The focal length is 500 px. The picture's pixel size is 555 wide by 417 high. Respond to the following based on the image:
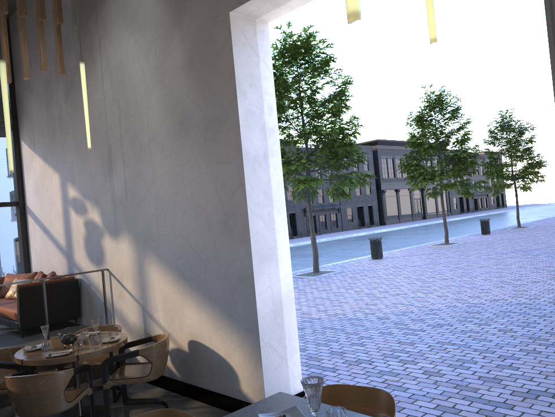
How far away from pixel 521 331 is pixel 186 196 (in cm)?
507

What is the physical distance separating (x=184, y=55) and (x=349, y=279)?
31.4ft

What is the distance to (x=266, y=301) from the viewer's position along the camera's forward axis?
4.71 metres

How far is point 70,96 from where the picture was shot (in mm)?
7353

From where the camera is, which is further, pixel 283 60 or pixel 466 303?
pixel 283 60

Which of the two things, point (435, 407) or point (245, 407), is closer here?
point (245, 407)

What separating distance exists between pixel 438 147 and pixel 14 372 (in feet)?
59.0

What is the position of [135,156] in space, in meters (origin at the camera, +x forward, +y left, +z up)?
(6.08, 1.73, 0.63)

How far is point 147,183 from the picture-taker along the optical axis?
5.91m

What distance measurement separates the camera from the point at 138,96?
19.5 ft

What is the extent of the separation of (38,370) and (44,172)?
3531 millimetres

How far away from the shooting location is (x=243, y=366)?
4.81 m

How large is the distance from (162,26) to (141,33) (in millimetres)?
458

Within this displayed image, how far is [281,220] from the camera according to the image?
194 inches

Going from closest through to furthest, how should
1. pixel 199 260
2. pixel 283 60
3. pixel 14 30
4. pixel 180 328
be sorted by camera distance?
pixel 199 260, pixel 180 328, pixel 14 30, pixel 283 60

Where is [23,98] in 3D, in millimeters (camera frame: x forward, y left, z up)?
(8785, 4442, 1924)

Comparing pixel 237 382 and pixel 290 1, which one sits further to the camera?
pixel 237 382

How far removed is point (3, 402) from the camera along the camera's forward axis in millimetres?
5760

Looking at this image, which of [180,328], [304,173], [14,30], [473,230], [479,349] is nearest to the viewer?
[180,328]

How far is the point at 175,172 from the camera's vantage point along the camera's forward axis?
545 cm

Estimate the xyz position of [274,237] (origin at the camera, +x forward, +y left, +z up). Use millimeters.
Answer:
(4840, 27, -275)

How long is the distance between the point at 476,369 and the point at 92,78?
19.9 feet

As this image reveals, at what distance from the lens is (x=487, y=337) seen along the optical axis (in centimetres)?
692
